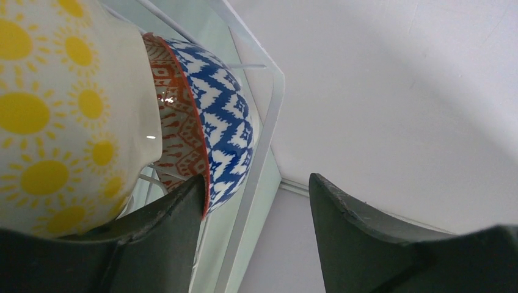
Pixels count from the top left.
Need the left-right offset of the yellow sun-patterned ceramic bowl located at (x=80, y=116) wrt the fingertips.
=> left: 1.6 inches
